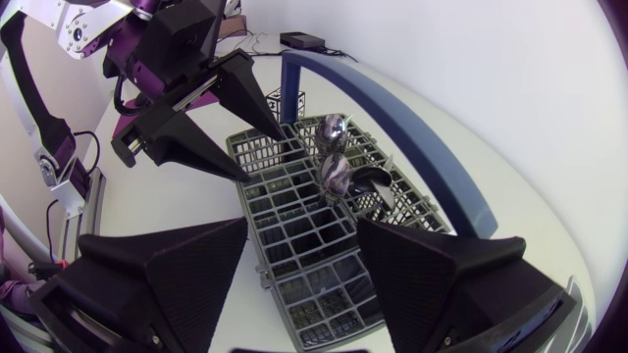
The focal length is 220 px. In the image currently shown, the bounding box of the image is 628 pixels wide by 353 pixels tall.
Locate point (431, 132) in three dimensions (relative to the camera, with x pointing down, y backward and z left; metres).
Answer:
(-0.013, -0.081, -0.052)

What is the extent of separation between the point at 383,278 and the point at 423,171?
0.146 ft

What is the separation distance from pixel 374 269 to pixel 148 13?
248 mm

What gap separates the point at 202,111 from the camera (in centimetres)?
50.5

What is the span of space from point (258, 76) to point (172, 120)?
23.12 inches

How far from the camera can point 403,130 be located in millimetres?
80

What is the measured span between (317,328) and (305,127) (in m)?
0.195

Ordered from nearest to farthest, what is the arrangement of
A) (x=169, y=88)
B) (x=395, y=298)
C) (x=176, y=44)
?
(x=395, y=298) < (x=176, y=44) < (x=169, y=88)

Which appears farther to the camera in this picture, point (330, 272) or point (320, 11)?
point (320, 11)

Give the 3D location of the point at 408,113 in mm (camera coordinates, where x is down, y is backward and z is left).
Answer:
(-23, -90, -46)

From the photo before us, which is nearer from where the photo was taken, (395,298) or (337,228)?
(395,298)

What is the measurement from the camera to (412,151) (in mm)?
77

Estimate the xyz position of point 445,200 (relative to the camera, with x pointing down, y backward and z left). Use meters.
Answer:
(0.012, -0.065, -0.049)

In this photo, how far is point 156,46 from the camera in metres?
0.114

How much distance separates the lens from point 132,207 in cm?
29.1

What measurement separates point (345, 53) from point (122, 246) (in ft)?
3.249

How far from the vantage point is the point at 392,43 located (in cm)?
65.0

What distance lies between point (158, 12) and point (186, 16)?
0.070 feet

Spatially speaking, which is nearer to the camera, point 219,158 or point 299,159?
point 219,158

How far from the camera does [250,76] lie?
0.618 ft

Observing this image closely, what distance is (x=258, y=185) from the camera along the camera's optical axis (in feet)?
0.610

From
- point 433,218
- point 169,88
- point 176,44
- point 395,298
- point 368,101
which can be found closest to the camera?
point 395,298

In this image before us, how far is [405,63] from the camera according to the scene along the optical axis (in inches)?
25.11
